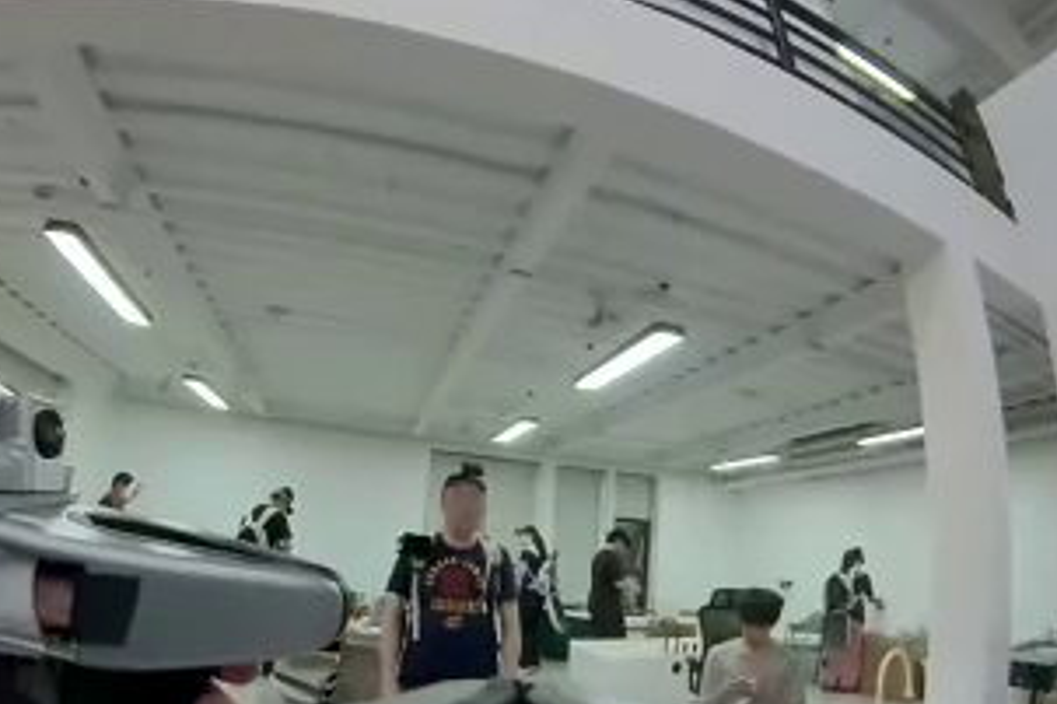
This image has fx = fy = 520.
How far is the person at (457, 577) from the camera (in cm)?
213.8
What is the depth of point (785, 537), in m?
5.541
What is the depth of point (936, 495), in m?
1.722
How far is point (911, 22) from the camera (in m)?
3.605
